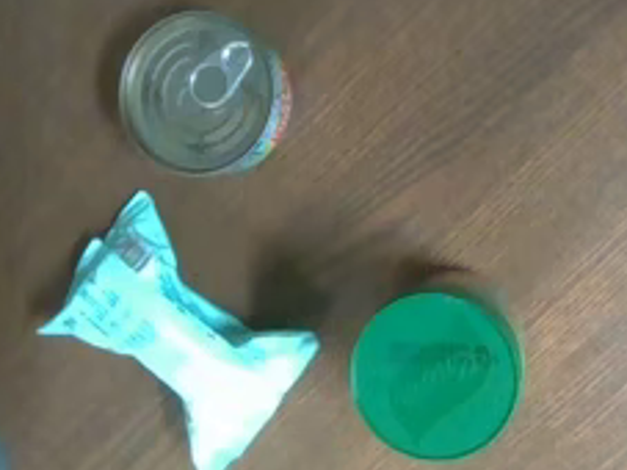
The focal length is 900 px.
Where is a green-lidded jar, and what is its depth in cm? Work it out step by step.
Location: (440, 344)
Edges: (437, 283), (437, 460)
Span in the image = 460 - 283 = 177 px
Physical span: about 6.8 cm
Distance = focal length * physical span / span in the image = 900 * 6.8 / 177 = 34.6 cm
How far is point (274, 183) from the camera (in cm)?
44.3
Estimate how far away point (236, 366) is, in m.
0.411
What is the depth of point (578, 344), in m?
0.418
